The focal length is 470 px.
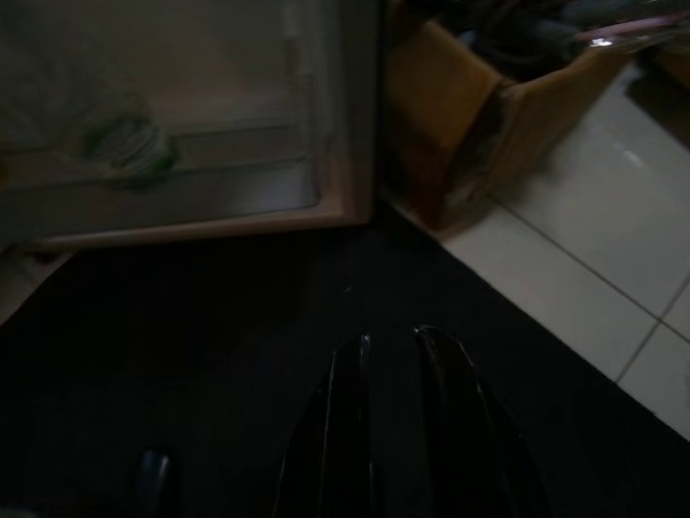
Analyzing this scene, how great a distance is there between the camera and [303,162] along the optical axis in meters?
0.367

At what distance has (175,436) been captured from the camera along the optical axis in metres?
0.655

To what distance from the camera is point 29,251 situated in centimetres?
73.3

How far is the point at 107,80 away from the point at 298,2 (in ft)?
0.414

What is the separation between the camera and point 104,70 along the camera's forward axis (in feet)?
0.859

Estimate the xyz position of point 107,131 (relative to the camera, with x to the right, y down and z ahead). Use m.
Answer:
(-0.149, -0.080, 0.288)

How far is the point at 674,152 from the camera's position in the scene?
2.496ft

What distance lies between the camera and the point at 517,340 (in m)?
0.677

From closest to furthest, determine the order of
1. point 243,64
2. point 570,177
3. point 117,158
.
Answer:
1. point 117,158
2. point 243,64
3. point 570,177

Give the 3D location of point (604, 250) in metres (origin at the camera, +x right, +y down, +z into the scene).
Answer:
(0.408, -0.013, 0.712)

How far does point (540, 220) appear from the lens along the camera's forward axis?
726mm

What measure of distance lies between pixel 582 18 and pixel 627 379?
1.644ft

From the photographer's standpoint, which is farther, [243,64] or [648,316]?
[648,316]

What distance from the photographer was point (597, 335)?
26.63 inches

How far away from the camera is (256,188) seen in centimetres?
37.8

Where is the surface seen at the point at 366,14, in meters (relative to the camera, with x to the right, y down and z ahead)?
(0.014, -0.165, 0.307)

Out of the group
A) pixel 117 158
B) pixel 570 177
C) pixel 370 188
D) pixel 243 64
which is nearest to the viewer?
pixel 117 158

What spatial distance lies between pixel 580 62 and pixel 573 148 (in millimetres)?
395

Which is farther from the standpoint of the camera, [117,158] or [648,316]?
[648,316]

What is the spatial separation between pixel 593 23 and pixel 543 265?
14.79 inches

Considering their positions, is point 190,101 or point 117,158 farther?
point 190,101

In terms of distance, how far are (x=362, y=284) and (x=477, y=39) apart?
0.370 metres

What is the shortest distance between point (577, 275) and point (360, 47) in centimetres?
53.7
